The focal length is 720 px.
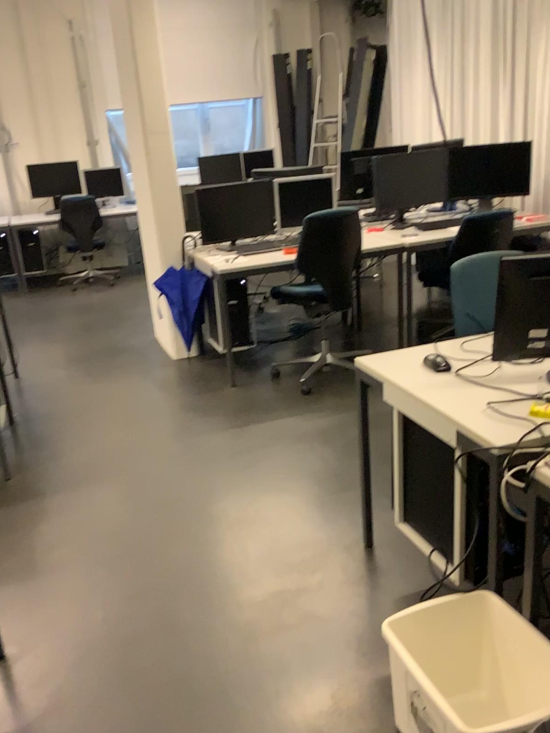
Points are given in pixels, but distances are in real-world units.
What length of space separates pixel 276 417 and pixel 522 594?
6.51ft

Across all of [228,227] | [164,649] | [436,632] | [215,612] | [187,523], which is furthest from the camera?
[228,227]

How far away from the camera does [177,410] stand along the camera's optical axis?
4059 millimetres

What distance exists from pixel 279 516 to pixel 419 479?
82 cm

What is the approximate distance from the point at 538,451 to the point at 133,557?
1596mm

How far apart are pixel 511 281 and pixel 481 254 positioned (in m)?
0.96

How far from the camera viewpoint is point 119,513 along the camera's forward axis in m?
3.02

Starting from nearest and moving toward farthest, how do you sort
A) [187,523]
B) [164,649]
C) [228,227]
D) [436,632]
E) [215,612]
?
[436,632], [164,649], [215,612], [187,523], [228,227]

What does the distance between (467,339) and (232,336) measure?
222 cm

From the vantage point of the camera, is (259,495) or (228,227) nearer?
(259,495)

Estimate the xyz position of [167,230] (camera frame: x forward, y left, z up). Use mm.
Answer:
(4938, 733, 927)

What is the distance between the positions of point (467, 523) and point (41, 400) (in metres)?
3.03

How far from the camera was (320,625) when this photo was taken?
2.26 m

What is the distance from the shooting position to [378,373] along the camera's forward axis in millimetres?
2250

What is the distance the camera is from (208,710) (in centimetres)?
195

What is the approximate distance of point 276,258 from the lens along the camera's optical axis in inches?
174

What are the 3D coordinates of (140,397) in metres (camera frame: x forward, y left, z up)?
(4.30, 0.80, -0.18)

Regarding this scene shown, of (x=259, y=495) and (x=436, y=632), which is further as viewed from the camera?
(x=259, y=495)

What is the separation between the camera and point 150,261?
496 centimetres

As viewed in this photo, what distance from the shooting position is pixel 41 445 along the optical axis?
374 centimetres

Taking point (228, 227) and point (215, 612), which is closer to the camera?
point (215, 612)

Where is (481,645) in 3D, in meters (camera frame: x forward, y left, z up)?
(1.87, -0.54, -0.73)

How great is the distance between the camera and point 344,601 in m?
2.36
